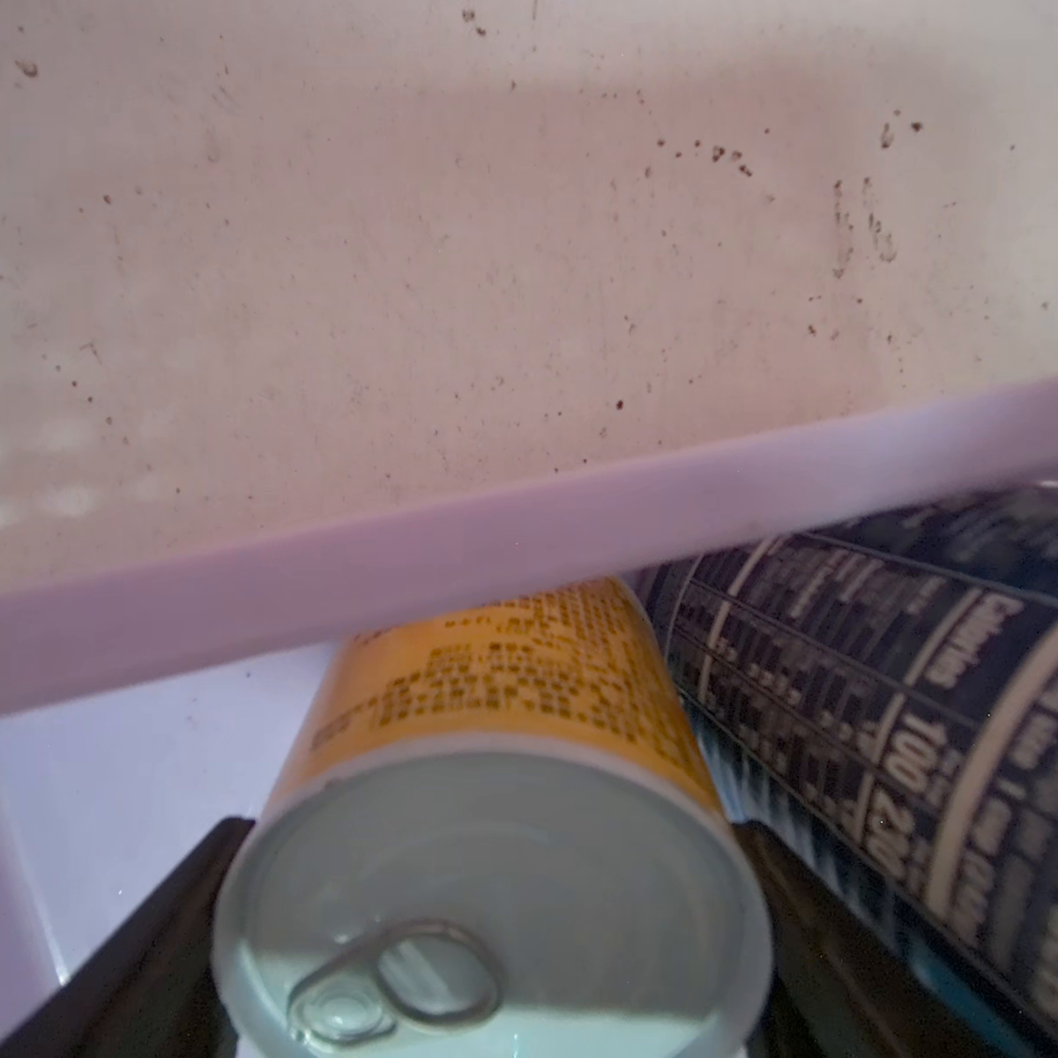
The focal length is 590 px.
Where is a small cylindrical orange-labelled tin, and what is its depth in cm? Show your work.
Pixel: (493, 890)
Edge pixels: (263, 819), (723, 819)
Apparent size = 723 - 263 = 460 px
Real size ≈ 5.3 cm
Distance = focal length · real size / apparent size = 590 · 5.3 / 460 = 6.8 cm
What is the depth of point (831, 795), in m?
0.084
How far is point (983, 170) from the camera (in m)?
0.156
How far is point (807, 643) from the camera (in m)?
0.094
